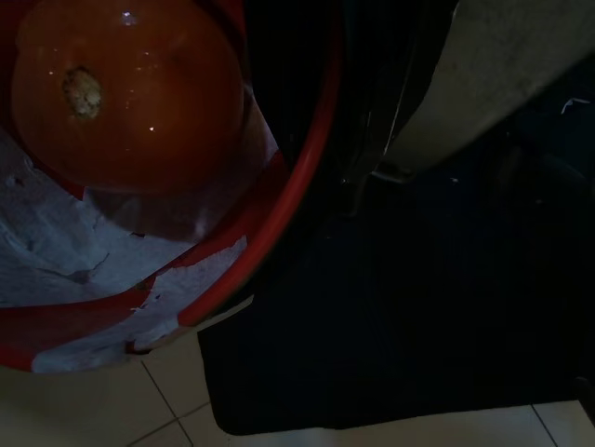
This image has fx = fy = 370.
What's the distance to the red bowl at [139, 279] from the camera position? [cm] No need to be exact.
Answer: 13
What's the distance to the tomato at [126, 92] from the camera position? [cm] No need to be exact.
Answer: 9
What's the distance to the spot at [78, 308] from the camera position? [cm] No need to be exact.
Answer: 11
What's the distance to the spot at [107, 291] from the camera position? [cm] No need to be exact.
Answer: 12
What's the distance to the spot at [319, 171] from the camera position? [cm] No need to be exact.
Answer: 6
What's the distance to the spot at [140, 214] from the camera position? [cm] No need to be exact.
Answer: 13
